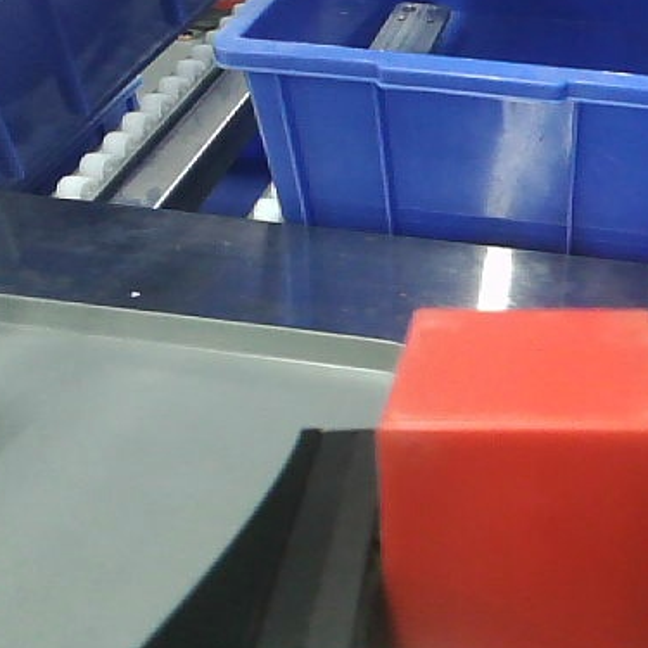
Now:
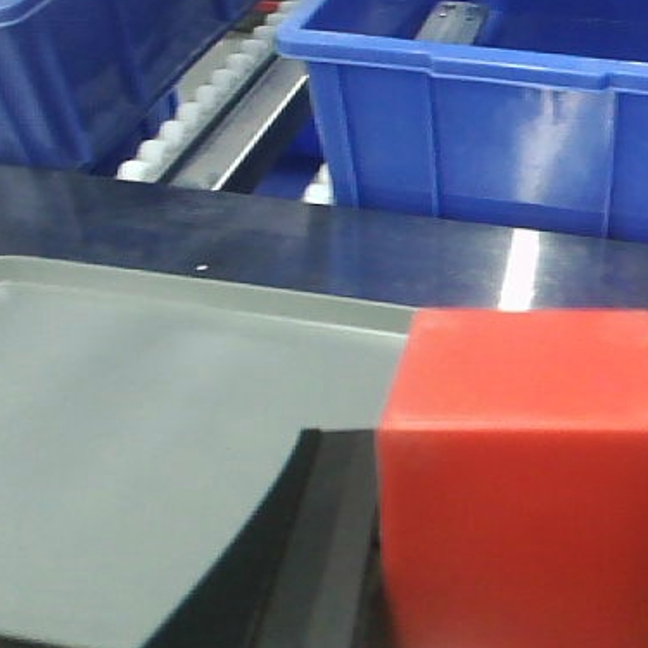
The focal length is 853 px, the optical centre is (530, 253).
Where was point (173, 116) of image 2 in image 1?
[118, 127]
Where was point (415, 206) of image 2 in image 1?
[368, 223]
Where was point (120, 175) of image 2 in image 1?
[58, 192]
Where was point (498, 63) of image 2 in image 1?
[451, 72]
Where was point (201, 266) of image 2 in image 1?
[135, 293]
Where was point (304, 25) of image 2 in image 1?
[246, 33]
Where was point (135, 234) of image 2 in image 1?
[68, 257]
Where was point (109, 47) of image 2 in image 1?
[45, 56]
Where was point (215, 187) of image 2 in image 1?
[155, 205]
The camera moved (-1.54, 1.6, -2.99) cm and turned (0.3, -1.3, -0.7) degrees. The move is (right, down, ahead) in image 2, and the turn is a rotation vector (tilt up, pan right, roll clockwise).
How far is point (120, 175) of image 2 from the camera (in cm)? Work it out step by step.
In image 1: (58, 192)
Lens distortion: small
Without the rotation = (58, 192) rotated by (-0.3, 1.3, 0.7) degrees = (84, 192)
Shift in x = 84 − 120 = -36 px
Pixels from centre = 84 − 530 = -446 px
Depth = (focal length × move right − pixels from centre × move ahead) ÷ shift = (853 × (-1.54) − (-446) × (-2.99)) ÷ (-36) = (-1313.62 − 1333.54) ÷ (-36) = -2647.16 ÷ (-36) = 73.5 cm
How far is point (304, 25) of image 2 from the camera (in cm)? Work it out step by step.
In image 1: (246, 33)
Lens distortion: small
Without the rotation = (246, 33) rotated by (-0.3, 1.3, 0.7) degrees = (270, 36)
Shift in x = 270 − 304 = -34 px
Pixels from centre = 270 − 530 = -260 px
Depth = (focal length × move right − pixels from centre × move ahead) ÷ shift = (853 × (-1.54) − (-260) × (-2.99)) ÷ (-34) = (-1313.62 − 777.4) ÷ (-34) = -2091.02 ÷ (-34) = 61.5 cm
